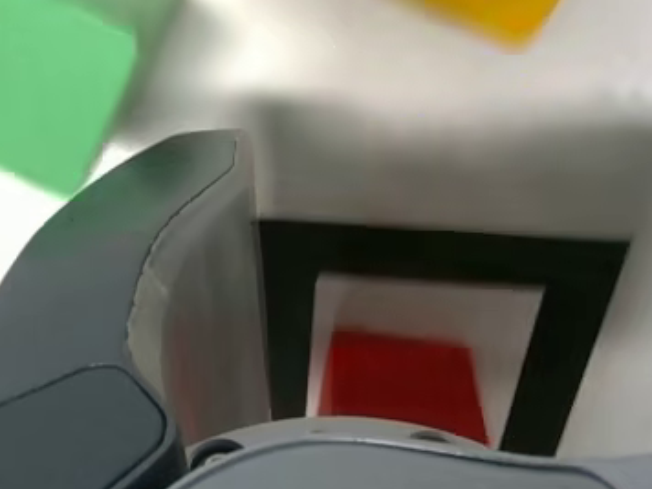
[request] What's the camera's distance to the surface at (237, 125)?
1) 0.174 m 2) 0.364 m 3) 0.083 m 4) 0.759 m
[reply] 1) 0.174 m
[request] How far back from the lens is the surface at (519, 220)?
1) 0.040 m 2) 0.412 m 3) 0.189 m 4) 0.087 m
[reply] 3) 0.189 m
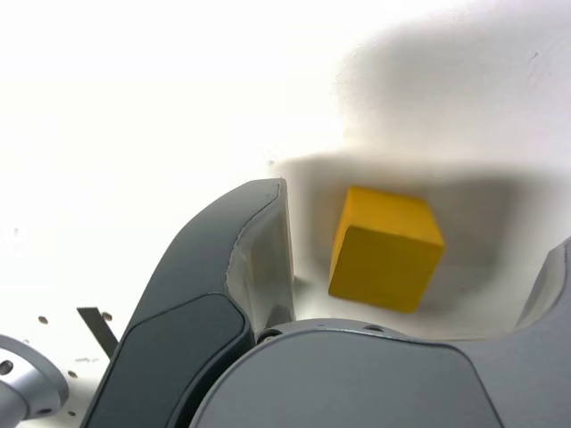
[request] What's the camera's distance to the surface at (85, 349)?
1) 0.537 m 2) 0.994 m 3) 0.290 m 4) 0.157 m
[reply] 3) 0.290 m
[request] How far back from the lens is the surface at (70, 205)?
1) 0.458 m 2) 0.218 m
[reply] 2) 0.218 m
